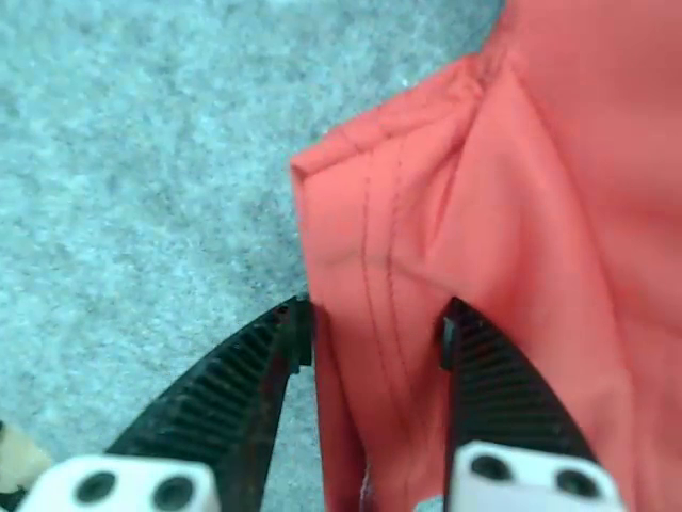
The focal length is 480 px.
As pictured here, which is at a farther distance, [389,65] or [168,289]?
[168,289]

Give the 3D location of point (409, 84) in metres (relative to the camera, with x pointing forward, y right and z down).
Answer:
(0.097, 0.015, -0.033)

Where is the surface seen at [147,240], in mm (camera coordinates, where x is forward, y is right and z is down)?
(115, -45, -2)

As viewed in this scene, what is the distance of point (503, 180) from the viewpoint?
10.3 centimetres

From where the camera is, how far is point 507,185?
0.103 metres

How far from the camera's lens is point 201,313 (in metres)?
0.124

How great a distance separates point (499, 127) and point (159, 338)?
3.87 inches

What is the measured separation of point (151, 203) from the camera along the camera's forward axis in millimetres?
111

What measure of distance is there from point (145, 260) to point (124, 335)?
2.5 cm

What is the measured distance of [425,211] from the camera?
108 millimetres

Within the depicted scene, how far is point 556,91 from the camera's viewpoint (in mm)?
97

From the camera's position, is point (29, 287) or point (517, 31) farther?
point (29, 287)

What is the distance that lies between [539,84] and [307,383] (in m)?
0.093

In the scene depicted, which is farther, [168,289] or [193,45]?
[168,289]

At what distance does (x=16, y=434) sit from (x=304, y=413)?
9.2cm

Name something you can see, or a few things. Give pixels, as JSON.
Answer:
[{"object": "red shirt", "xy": [512, 213]}]

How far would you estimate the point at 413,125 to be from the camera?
0.334ft

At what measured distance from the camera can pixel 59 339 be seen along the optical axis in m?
0.130
